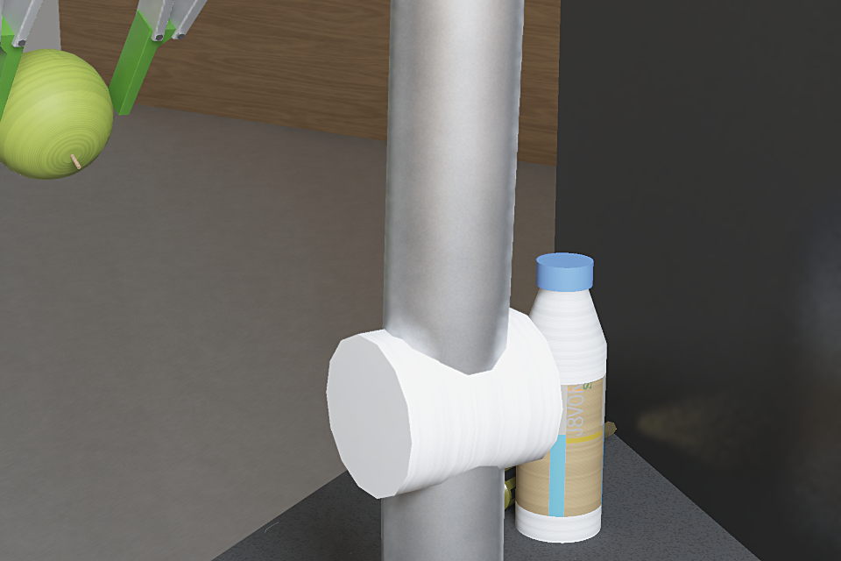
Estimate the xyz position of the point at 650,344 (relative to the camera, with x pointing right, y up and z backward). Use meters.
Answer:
(0.136, -0.038, -1.041)

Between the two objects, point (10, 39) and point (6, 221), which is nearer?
point (10, 39)

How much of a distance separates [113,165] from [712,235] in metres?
4.67

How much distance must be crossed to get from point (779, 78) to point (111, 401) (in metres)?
2.69

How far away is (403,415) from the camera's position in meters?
0.68

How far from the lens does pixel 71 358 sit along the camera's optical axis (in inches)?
144.68

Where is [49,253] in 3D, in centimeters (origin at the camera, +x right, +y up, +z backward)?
(-94.1, 6.8, -446.7)

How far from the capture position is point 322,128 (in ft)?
19.63

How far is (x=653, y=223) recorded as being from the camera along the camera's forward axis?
3.358 feet

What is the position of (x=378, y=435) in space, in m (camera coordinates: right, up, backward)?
(-0.017, -0.061, -0.695)

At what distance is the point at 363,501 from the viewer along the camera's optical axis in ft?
3.28

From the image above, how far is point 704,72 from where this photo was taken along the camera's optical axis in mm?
944

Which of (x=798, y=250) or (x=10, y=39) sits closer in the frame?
(x=798, y=250)

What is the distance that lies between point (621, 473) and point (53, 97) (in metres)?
0.40

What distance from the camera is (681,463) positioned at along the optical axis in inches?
39.84

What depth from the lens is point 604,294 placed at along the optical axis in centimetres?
110.3

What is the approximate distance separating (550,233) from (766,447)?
3.77 meters

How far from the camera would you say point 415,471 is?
2.235ft

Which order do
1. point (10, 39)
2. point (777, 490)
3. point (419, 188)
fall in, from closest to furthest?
1. point (419, 188)
2. point (777, 490)
3. point (10, 39)

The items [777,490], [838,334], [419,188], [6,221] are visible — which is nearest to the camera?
[419,188]

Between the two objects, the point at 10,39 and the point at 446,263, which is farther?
the point at 10,39

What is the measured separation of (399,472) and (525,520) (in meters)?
0.28

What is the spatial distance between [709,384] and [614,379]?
0.438 ft
